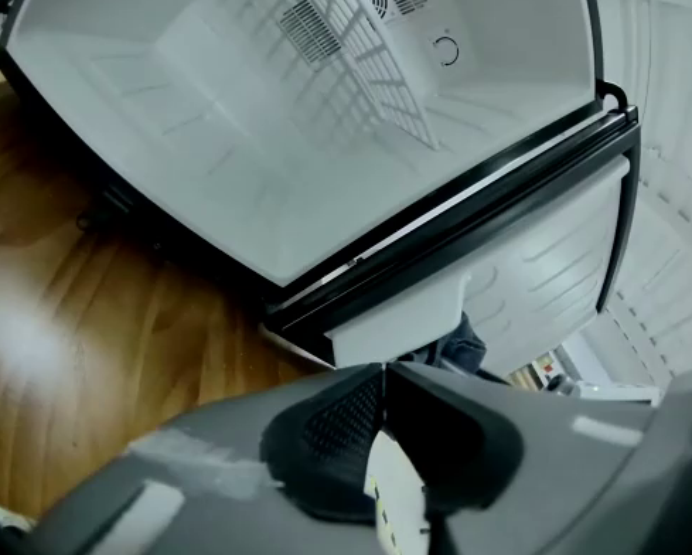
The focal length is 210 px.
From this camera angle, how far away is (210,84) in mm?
214

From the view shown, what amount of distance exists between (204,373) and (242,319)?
7.4 centimetres

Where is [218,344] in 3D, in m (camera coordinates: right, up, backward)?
(-0.122, -0.065, -0.192)

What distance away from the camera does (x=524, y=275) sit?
0.631 feet

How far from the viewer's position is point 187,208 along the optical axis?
17.0 centimetres

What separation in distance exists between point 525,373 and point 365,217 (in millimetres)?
2763

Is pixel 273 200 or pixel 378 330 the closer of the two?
pixel 378 330

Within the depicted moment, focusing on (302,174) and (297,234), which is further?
(302,174)

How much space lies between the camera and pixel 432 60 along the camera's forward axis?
0.695ft

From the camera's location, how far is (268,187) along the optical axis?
11.37 inches

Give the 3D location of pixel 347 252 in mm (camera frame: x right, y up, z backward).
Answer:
(1, 24, -209)

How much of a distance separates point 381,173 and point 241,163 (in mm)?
190

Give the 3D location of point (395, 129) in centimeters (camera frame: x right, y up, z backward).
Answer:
(6.4, 20.5, -25.0)

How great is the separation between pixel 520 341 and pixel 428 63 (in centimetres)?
48.0

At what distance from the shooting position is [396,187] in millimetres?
190

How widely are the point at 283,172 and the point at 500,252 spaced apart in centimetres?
33.5

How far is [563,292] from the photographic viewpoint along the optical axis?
0.714 ft

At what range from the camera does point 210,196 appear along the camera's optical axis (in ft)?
0.642

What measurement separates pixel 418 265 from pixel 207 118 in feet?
1.058

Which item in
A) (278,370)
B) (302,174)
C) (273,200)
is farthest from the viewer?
(302,174)

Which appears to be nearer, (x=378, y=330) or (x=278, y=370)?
(x=378, y=330)

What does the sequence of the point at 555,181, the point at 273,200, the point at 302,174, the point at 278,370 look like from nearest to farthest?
1. the point at 555,181
2. the point at 278,370
3. the point at 273,200
4. the point at 302,174

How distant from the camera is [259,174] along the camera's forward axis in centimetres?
28.1
